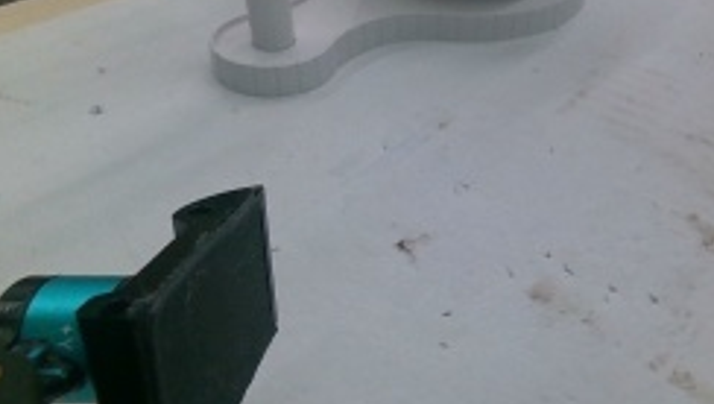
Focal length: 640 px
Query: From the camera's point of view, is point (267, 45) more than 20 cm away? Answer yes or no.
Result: yes
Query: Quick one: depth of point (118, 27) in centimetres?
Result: 35.1 cm
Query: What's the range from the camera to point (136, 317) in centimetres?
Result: 7.2 cm
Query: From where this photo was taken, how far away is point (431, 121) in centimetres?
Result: 28.3 cm
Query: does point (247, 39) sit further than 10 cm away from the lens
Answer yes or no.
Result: yes
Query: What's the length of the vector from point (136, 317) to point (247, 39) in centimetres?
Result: 26.0 cm
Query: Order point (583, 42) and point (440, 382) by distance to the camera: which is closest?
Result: point (440, 382)
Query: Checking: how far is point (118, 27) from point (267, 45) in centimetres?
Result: 9.5 cm
